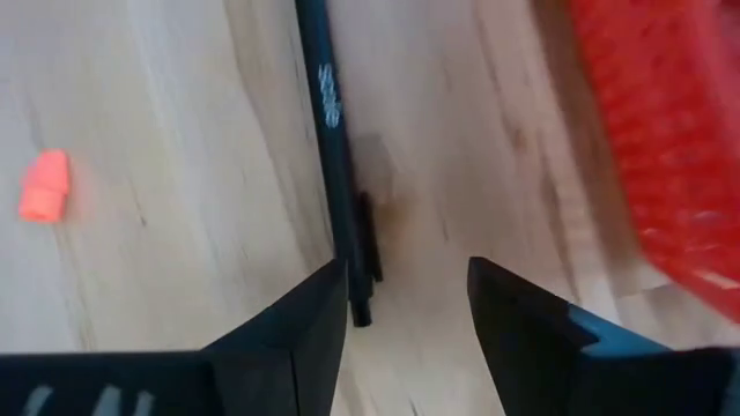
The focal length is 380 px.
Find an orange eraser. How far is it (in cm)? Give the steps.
Location: (45, 186)
Endpoints: (42, 222), (50, 149)
Size in the image = sqrt((50 - 42)^2 + (222 - 149)^2) = 73 px
Physical size: about 2.6 cm
Depth = focal length * physical size / size in the image = 380 * 2.6 / 73 = 13.5 cm
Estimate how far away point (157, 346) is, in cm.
12.8
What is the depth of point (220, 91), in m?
0.125
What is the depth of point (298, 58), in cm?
12.3
